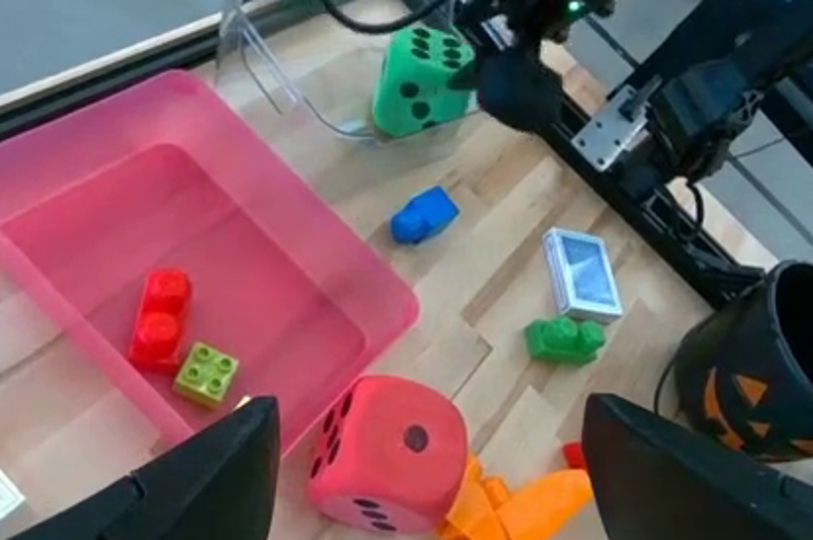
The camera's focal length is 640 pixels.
So is the pink tray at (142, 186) left of the fingers, or right of them?
Answer: left
Sideways move to line up with the red die at (388, 462), please. Give it in millimeters.
Answer: left 5 mm
Up or down from the gripper's aim in the wrist cam: how far to the red die at (388, 462)? Give it in millimeters.
Answer: down 159 mm
Please estimate how far the pink tray lies ahead of the gripper tips along its pointing axis. Give it in millimeters.
Answer: approx. 385 mm
